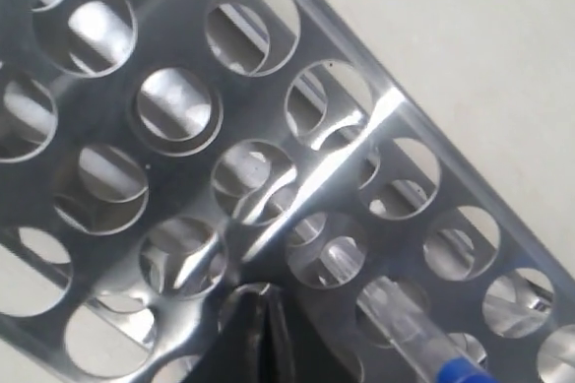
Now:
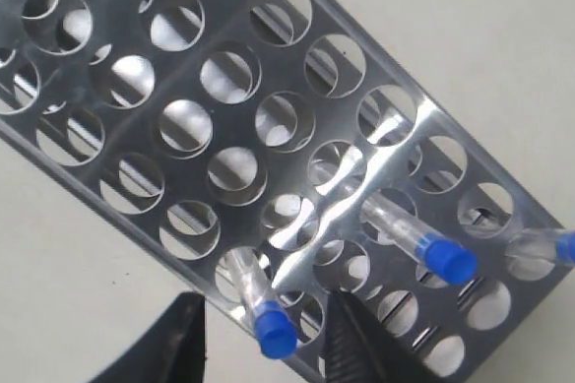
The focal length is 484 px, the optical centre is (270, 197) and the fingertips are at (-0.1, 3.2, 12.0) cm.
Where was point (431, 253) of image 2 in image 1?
out of view
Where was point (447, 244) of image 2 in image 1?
[484, 382]
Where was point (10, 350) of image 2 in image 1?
out of view
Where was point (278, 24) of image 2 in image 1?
[252, 28]
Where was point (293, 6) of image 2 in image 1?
[275, 13]
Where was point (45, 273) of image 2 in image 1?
out of view
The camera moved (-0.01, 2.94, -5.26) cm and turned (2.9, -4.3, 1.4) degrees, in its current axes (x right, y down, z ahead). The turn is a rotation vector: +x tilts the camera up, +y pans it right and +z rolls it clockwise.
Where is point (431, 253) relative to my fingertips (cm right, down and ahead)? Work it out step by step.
Same point in image 1: out of view, so can't triangulate
Depth by eye ≈ 15.3 cm
Right of the camera = (x - centre x) · depth / focal length = (431 - 270) · 15.3 / 484 = 5.1 cm
Down from the camera = (y - centre y) · depth / focal length = (253 - 197) · 15.3 / 484 = 1.8 cm
From the fingertips = (right, down, depth) - fingertips = (5.1, 1.8, 15.3) - (-0.1, 3.2, 12.0) = (5.2, -1.4, 3.3) cm
If I closed now, would that point be between the fingertips? no
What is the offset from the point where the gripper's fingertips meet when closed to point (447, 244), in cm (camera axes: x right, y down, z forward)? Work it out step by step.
Same point in image 1: (484, 382)
Lens distortion: small
Corrected for the turn = (484, 382) rotated by (-2.9, 4.3, -1.4) degrees = (539, 412)
Disparity in y = 412 - 244 = 168 px
Pixels from centre = 412 - 197 = 215 px
Depth = (focal length · move down - pixels from centre · move ahead) / disparity = (484 · 2.94 - 215 · (-5.26)) / 168 = (1422.96 - (-1130.9)) / 168 = 2553.86 / 168 = 15.2 cm
Right of the camera = (x - centre x) · depth / focal length = (447 - 270) · 15.2 / 484 = 5.6 cm
Down from the camera = (y - centre y) · depth / focal length = (244 - 197) · 15.2 / 484 = 1.5 cm
From the fingertips = (right, down, depth) - fingertips = (5.6, 1.5, 15.2) - (-0.1, 3.2, 12.0) = (5.7, -1.7, 3.2) cm
If I closed now, would that point be between the fingertips? no
